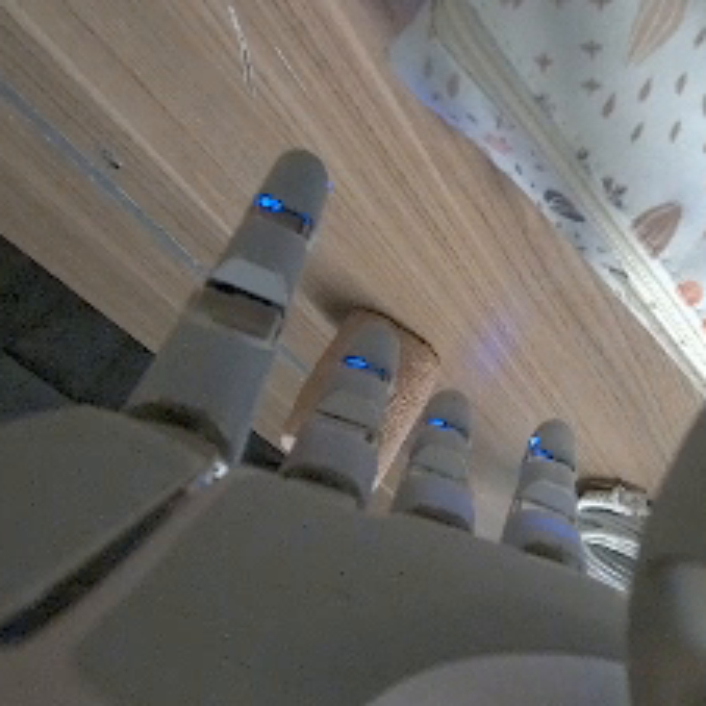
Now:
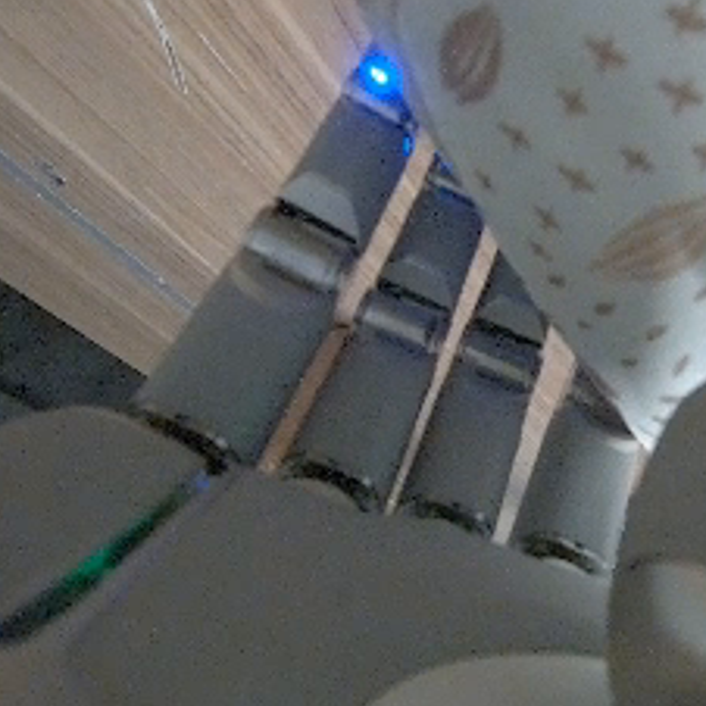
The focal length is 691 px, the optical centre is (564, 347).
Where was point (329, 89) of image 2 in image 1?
[382, 99]
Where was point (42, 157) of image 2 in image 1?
[102, 143]
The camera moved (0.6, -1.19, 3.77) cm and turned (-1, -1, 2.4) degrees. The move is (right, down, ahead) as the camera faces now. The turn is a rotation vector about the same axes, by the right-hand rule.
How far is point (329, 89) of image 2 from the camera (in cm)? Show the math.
In image 1: (382, 99)
Lens distortion: small, but non-square pixels can throw off triangulation
Depth: about 19.6 cm
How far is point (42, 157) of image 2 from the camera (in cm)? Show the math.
In image 1: (102, 143)
Lens distortion: small, but non-square pixels can throw off triangulation
Depth: about 31.5 cm
